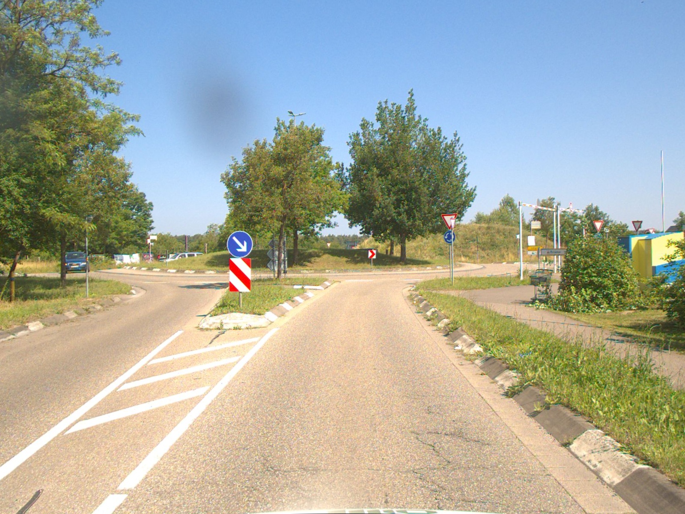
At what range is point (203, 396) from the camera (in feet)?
24.0

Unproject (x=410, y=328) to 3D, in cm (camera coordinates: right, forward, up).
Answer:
(142, 1437, -141)

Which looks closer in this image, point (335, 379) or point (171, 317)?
point (335, 379)

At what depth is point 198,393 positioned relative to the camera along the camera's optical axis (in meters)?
7.51

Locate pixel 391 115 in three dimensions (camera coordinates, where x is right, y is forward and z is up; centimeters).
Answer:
(364, 5100, 996)

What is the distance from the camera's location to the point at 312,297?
79.7 feet

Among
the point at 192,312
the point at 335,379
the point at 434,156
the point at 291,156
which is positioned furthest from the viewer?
the point at 434,156

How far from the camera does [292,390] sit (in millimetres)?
7709

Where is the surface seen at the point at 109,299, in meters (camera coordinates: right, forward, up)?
(-8.10, 24.10, -1.40)

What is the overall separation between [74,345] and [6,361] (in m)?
1.52

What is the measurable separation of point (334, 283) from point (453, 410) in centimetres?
2681

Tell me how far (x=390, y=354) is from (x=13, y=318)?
980 centimetres

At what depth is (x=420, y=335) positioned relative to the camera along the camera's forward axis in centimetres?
1307

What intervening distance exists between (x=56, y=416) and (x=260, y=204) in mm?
22328

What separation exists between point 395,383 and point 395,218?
3892cm

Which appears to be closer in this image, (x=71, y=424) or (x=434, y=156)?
(x=71, y=424)

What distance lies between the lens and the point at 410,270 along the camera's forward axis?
145ft

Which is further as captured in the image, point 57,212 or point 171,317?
point 57,212

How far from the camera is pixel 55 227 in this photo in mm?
22488

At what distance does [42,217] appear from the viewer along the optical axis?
22.7 metres

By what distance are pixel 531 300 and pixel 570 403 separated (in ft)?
60.5

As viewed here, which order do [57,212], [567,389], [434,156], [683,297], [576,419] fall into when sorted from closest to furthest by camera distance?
[576,419] < [567,389] < [683,297] < [57,212] < [434,156]

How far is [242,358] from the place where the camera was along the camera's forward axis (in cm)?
1005
